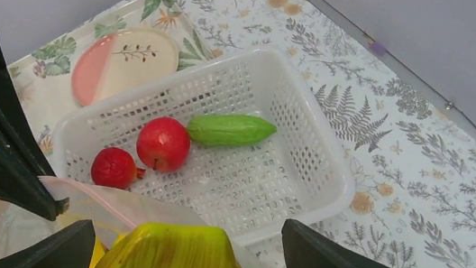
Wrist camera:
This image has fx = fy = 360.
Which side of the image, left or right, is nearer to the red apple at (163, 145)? left
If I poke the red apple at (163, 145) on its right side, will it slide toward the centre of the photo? no
